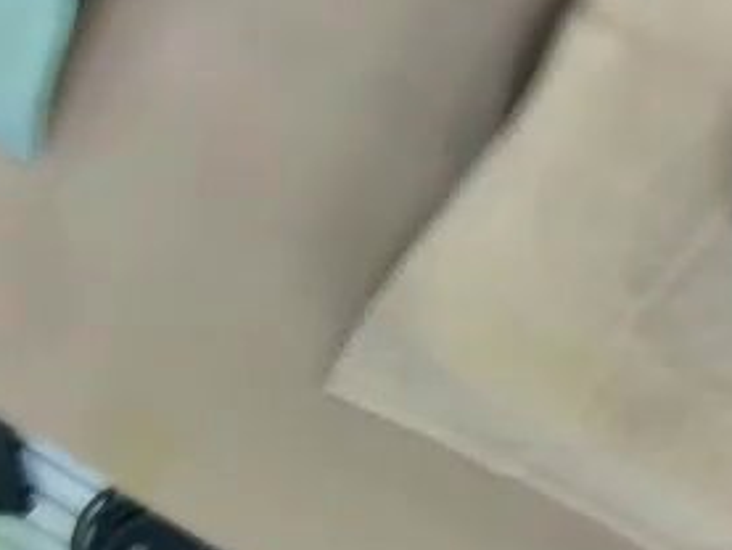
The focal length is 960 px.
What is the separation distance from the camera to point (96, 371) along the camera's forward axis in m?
0.440

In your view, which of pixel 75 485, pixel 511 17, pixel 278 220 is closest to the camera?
pixel 511 17

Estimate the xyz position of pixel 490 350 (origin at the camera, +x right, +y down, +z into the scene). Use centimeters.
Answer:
(4.9, 2.9, 37.6)

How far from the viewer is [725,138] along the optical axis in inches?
13.49

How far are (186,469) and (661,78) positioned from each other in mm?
278

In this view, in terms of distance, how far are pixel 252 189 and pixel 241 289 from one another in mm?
45

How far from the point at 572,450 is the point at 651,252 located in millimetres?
90

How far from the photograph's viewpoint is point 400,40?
36.8 centimetres

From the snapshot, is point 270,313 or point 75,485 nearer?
point 270,313

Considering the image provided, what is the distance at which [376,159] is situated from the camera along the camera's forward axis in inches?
15.13

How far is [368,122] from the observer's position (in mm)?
380

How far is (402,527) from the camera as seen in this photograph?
433mm

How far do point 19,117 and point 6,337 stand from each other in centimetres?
11.5

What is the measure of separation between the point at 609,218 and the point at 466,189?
0.056m

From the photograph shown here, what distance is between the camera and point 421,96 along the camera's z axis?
1.224 feet

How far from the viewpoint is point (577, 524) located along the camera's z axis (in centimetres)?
41.6

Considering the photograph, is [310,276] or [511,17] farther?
[310,276]

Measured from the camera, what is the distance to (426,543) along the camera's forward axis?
1.422ft

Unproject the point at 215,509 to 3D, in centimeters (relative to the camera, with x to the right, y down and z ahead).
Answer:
(-7.3, 11.2, 45.0)

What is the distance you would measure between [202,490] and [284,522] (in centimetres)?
4.3

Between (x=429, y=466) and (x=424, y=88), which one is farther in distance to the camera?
(x=429, y=466)

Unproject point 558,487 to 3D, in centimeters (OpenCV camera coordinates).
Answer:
(8.6, 9.2, 40.9)

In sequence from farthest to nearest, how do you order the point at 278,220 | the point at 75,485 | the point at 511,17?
the point at 75,485, the point at 278,220, the point at 511,17
